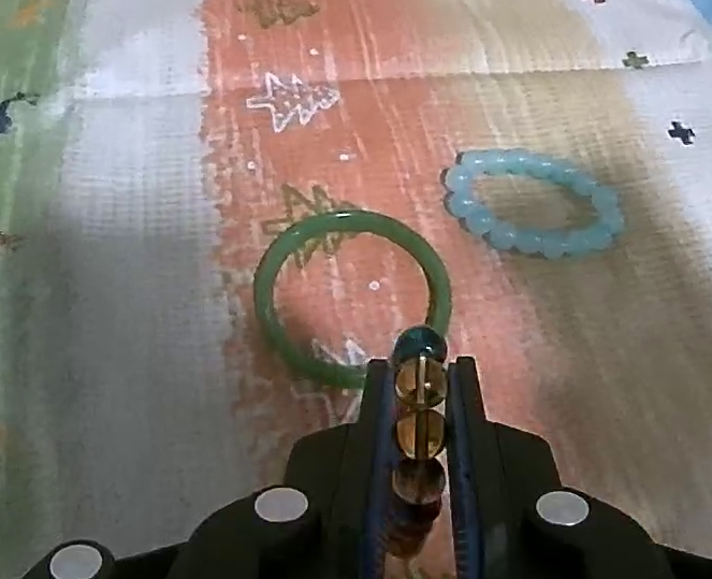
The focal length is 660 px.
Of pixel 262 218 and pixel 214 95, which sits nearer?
pixel 262 218

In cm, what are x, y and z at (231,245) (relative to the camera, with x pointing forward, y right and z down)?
(25.4, -4.9, -1.7)

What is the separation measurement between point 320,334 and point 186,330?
4.9 cm

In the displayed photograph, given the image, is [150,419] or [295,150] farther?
[295,150]

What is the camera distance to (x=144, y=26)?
12.20 inches

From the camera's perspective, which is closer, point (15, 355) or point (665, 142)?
point (15, 355)

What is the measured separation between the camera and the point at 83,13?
31.3 cm

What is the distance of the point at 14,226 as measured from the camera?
248 millimetres

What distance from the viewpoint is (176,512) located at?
0.663 ft

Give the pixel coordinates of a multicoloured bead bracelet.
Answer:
(416, 435)

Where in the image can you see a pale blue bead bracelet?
[534,201]

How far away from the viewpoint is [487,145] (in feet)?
0.951

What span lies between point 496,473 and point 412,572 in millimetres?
130

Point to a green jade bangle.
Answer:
(352, 299)

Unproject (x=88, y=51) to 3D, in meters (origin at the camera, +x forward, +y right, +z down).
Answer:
(0.299, -0.138, -0.116)

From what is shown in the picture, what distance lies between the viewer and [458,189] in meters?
0.275

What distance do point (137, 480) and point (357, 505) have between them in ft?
0.484

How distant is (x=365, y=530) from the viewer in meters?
0.078

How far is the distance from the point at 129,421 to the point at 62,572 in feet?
0.507

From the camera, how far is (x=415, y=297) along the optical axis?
0.249 metres
